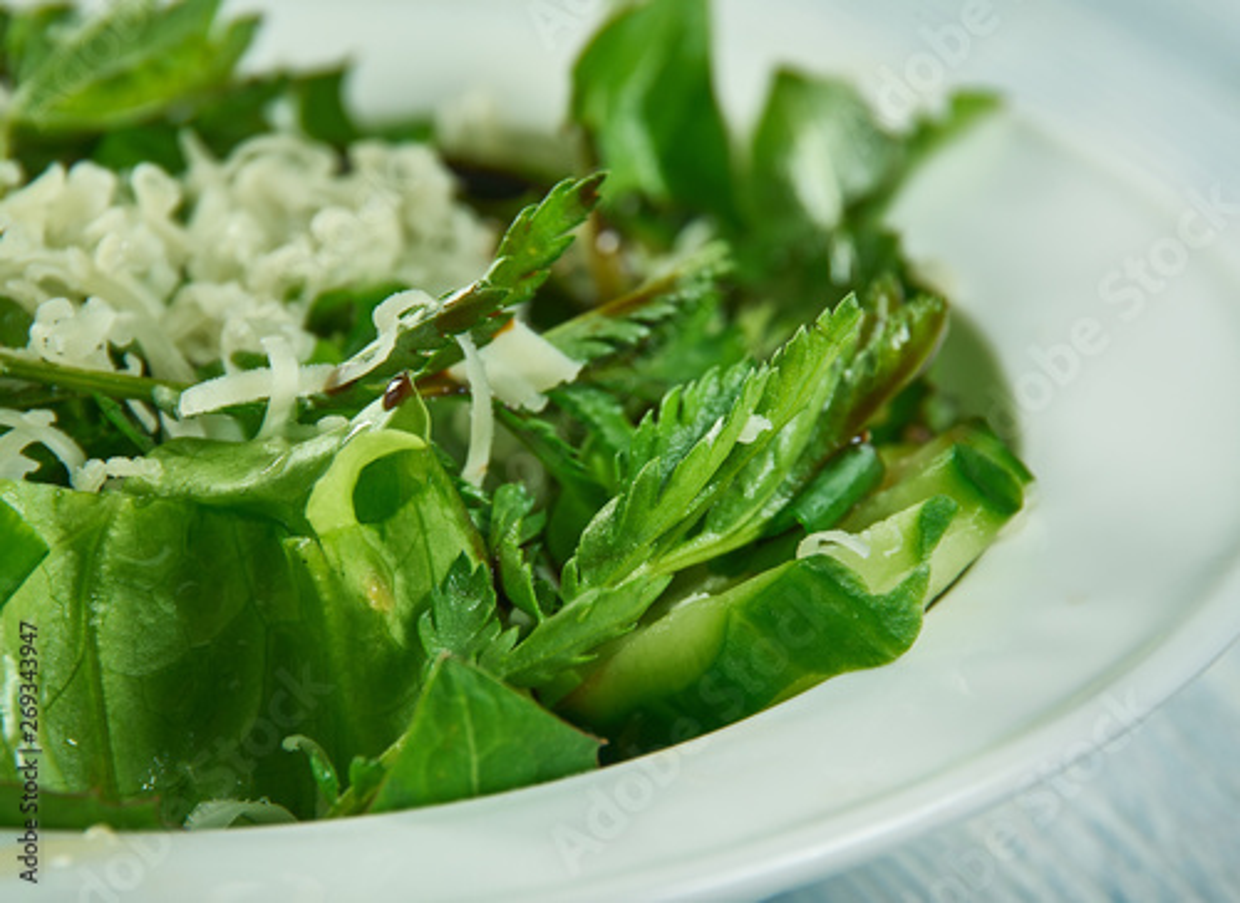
1. How much distance separates the camera from the shredded white cheese at (246, 388), in inches?
8.2
2. How far is the grated cheese at (522, 368) from where the picture was taken, in inches?
8.5
3. Find which of the spot at pixel (100, 398) and the spot at pixel (1015, 226) lies farther from the camera.
spot at pixel (1015, 226)
4. Camera-to-spot at pixel (1166, 452) range, in inches?
9.3
5. Camera distance of the spot at pixel (608, 661), in inches?
8.1
6. how far the shredded white cheese at (246, 388) from the grated cheese at (522, 368)
[inches]
1.0
